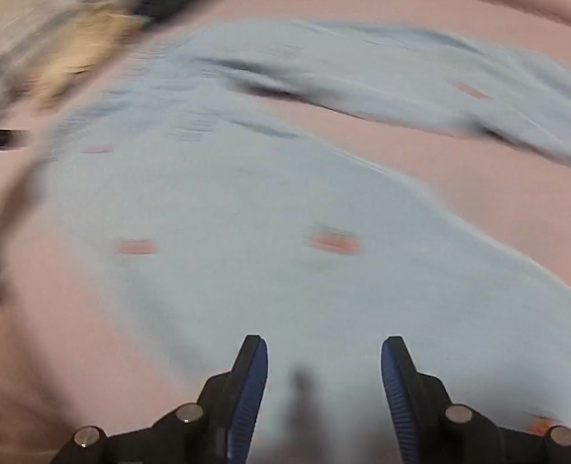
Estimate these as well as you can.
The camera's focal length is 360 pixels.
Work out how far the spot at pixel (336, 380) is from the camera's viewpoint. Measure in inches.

6.5 inches

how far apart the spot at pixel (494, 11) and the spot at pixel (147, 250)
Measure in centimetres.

55.2 centimetres

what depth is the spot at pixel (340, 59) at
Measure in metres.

0.334 metres

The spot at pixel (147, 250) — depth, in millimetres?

254 millimetres

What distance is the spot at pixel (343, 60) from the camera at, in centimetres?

33.1 centimetres

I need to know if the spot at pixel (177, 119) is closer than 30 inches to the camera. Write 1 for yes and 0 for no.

1

